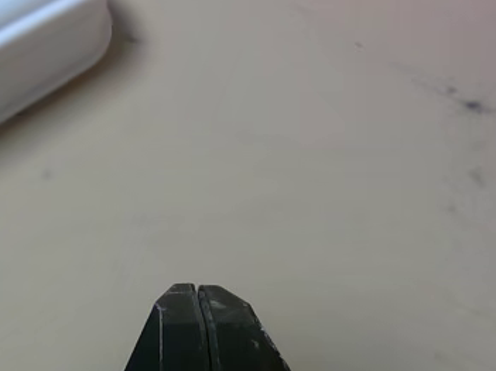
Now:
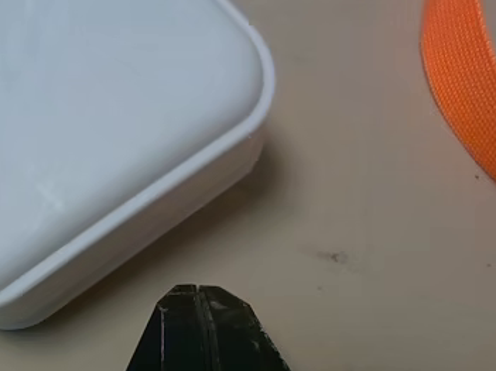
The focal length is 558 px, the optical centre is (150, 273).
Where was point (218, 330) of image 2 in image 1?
on the gripper
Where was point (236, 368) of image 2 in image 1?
on the gripper
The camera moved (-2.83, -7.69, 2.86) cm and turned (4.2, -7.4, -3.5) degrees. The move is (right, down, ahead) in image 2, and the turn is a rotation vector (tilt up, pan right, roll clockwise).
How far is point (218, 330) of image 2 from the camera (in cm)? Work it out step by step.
Same point in image 1: it moves with the camera, so can't triangulate
Estimated depth ≈ 9.8 cm
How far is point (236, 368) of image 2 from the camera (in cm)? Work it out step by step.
Same point in image 1: it moves with the camera, so can't triangulate
Estimated depth ≈ 8.9 cm
